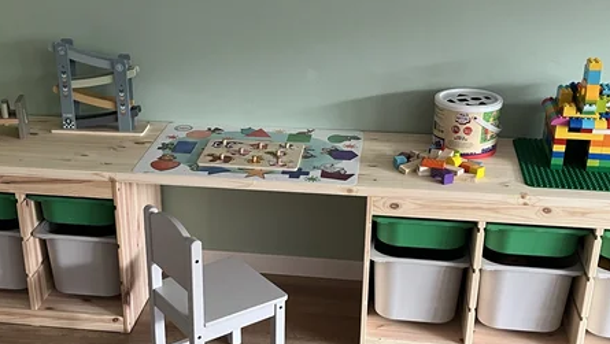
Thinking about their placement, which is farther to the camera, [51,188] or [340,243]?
[340,243]

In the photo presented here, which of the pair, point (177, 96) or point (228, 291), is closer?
point (228, 291)

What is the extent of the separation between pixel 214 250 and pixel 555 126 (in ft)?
3.93

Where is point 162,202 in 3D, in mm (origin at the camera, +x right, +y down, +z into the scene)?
(-484, 102, 2773)

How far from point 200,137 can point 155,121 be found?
0.22 m

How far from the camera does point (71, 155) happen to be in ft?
7.81

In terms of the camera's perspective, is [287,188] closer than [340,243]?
Yes

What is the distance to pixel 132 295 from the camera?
8.13ft

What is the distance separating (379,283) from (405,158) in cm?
37

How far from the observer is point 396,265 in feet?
7.63

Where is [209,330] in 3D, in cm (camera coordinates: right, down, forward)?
(-24, 40, 205)

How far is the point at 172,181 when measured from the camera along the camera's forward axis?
2.24 metres

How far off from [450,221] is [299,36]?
73 centimetres

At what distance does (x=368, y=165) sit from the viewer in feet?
7.67

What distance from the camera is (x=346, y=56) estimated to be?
251 cm

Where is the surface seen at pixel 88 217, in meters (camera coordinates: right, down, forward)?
(-0.64, 0.13, 2.39)

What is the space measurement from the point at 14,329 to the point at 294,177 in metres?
1.02

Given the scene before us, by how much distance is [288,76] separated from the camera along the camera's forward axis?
100 inches

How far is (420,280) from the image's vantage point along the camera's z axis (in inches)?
92.6

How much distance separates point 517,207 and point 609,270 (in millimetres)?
367

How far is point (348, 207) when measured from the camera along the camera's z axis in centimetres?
270
